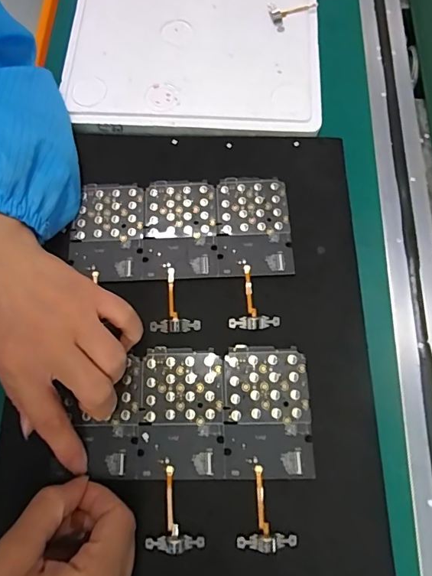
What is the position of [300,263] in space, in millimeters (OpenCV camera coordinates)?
(62, -20, 320)

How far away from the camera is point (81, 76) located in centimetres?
35.0

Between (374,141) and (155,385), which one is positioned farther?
(374,141)

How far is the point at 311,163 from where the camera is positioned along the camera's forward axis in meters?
0.34

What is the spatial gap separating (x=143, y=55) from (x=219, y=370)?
0.907ft

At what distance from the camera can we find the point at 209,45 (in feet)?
1.19

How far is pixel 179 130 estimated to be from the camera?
0.35m

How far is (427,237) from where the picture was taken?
34.3 centimetres

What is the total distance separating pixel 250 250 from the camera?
320mm

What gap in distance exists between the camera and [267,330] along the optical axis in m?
0.31

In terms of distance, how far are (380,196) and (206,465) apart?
0.24 m

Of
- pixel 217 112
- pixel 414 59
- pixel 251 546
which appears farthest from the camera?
pixel 414 59

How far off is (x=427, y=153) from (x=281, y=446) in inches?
10.56

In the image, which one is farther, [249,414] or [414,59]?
[414,59]

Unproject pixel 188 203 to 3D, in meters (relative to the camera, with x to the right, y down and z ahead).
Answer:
(-0.022, -0.067, 0.328)

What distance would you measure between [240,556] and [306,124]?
1.012 ft

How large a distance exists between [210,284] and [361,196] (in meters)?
0.14

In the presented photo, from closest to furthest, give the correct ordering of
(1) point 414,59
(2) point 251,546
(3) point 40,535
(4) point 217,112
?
(3) point 40,535, (2) point 251,546, (4) point 217,112, (1) point 414,59

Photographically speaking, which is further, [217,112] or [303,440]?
[217,112]

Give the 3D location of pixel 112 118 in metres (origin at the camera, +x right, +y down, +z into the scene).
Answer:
(-0.088, -0.144, 0.345)

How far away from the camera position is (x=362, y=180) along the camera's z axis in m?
0.34

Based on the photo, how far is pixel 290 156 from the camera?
13.64 inches

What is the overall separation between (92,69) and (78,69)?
0.039ft
